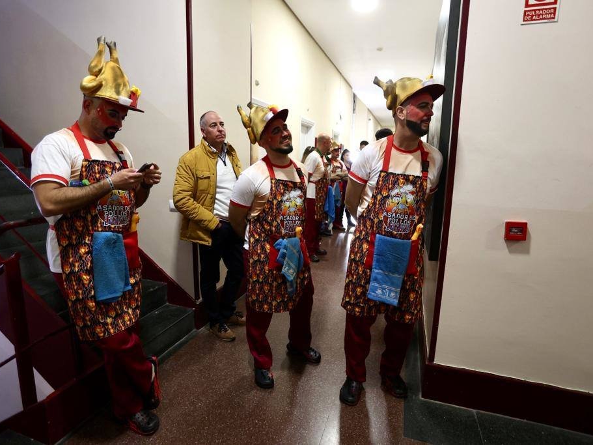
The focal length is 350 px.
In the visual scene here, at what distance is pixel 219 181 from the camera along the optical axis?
250 centimetres

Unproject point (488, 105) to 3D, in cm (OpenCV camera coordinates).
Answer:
(90, -55, 165)

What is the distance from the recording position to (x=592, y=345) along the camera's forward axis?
1.69 metres

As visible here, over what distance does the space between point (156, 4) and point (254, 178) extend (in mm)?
1633

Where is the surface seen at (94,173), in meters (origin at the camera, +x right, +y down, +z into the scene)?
(-0.86, -0.21, 1.46)

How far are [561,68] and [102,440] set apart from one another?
107 inches

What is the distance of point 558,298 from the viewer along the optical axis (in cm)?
170

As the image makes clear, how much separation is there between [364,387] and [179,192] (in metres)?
1.69

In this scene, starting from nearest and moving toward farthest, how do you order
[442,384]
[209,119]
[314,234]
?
1. [442,384]
2. [209,119]
3. [314,234]

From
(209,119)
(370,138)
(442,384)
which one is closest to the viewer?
(442,384)

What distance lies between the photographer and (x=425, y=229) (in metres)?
2.37

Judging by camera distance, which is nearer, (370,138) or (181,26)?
(181,26)

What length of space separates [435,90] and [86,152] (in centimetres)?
157

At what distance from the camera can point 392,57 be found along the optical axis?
6942 mm

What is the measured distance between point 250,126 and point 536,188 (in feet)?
4.81

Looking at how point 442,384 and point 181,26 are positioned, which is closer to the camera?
point 442,384

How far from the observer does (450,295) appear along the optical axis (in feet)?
6.08

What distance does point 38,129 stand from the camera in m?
2.89

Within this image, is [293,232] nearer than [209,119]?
Yes

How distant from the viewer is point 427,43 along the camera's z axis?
606 cm

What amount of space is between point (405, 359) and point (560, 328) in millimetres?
963

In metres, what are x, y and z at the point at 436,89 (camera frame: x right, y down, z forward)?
(0.64, -0.61, 1.60)

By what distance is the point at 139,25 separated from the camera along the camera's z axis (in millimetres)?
2447
